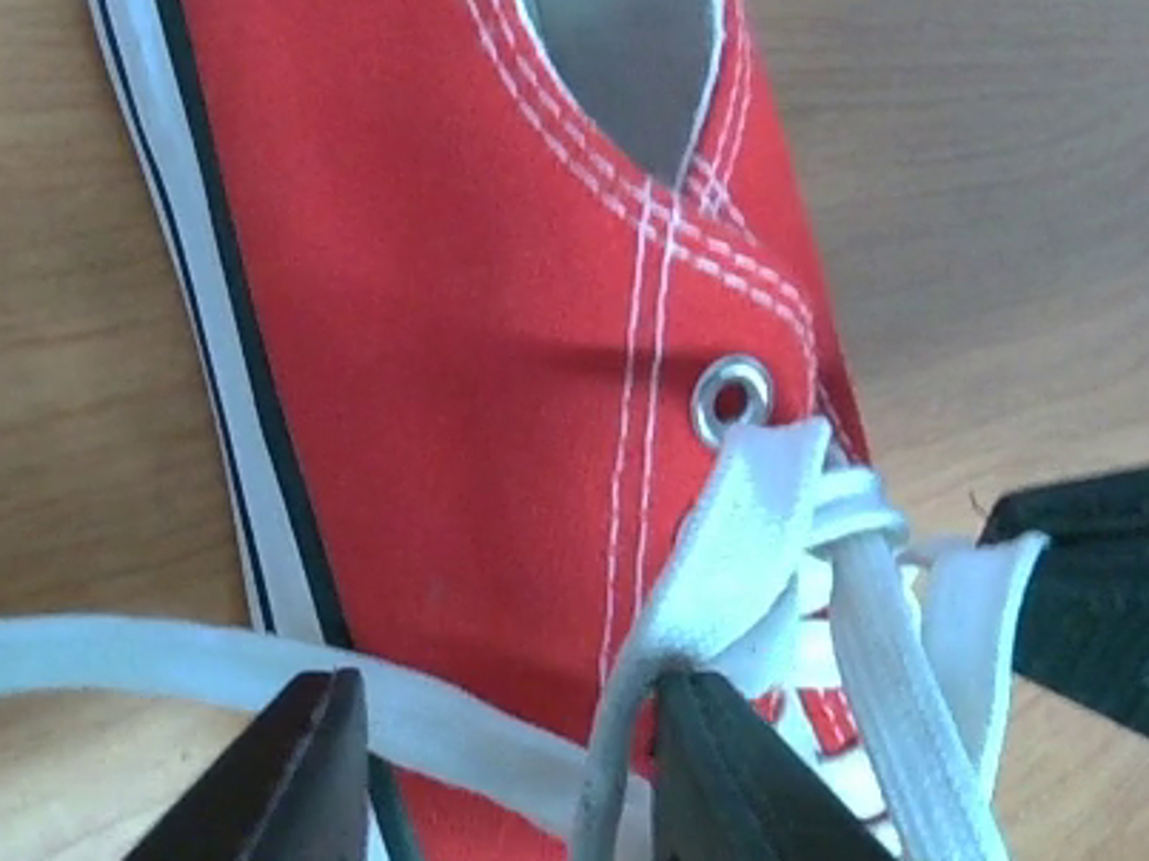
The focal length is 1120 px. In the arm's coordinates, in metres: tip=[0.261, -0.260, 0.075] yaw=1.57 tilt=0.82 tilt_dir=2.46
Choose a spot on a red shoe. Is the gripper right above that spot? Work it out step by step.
Red shoe: at (443, 84)
Spot straight below the gripper: (366, 700)
Gap right in the image ≈ -0.003 m
Gap up in the image ≈ 0.062 m
Image right, in the arm's axes = (cos(yaw), sin(yaw)) = (cos(1.57), sin(1.57)) = (0.001, 1.000)
Image up, in the arm's axes = (-sin(yaw), cos(yaw)) = (-1.000, 0.001)
Move = gap right × image right + gap up × image up = -0.003 × (0.001, 1.000) + 0.062 × (-1.000, 0.001) = (-0.062, -0.003) m
Target = tip + move = (0.261, -0.260) + (-0.062, -0.003) = (0.199, -0.263) m
Distance to move = √((-0.062)² + (-0.003)²) = 0.062 m
Lined up (within 0.02 m)? 0.062 ≥ 0.02, so no
